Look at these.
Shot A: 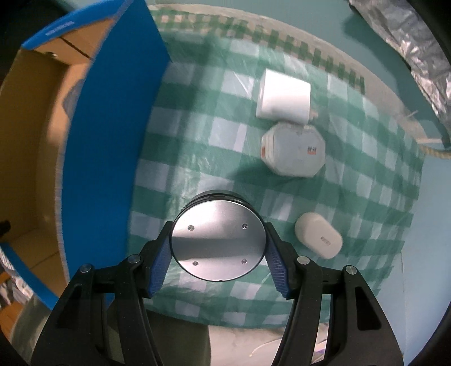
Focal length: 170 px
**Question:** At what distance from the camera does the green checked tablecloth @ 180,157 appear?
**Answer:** The camera is 0.170 metres from the green checked tablecloth @ 180,157.

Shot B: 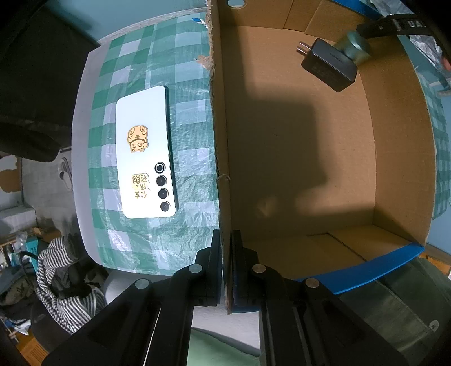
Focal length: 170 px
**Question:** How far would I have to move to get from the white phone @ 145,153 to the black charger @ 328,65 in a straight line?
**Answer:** Around 0.244 metres.

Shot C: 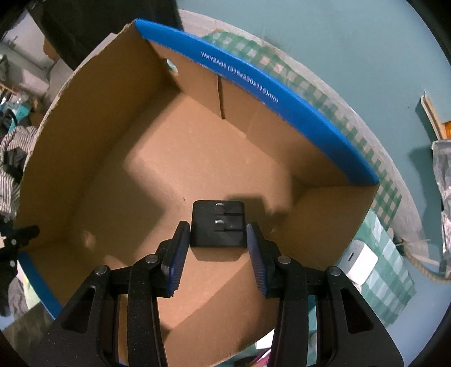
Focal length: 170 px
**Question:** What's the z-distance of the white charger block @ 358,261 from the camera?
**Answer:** Close to 0.150 metres.

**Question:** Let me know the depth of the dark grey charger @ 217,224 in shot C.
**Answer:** Close to 0.112 metres.

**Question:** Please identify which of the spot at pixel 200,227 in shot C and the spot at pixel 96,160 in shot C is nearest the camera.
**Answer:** It looks like the spot at pixel 200,227 in shot C is nearer.

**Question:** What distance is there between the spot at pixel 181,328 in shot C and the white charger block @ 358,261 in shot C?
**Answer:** Approximately 0.240 metres.

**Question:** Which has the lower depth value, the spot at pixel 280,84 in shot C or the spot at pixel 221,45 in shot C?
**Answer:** That would be the spot at pixel 280,84 in shot C.

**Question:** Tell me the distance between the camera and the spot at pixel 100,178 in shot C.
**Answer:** It's about 0.194 metres away.

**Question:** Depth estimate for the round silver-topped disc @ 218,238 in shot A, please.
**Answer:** I'd say 0.105 metres.

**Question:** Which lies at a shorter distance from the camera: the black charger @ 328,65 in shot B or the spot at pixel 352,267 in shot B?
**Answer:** It's the spot at pixel 352,267 in shot B.

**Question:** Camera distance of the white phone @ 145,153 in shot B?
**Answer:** It's 0.187 metres away.

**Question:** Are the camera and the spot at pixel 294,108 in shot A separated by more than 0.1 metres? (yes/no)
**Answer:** yes

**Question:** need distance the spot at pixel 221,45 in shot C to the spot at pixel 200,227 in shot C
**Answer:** About 0.731 metres.

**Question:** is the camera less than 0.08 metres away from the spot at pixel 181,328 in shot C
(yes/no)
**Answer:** no

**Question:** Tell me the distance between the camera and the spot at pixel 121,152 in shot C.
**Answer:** About 0.194 metres.

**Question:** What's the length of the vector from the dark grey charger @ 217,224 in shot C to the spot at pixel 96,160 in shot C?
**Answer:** About 0.178 metres.

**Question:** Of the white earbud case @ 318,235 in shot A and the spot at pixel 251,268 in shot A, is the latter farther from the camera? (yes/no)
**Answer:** no

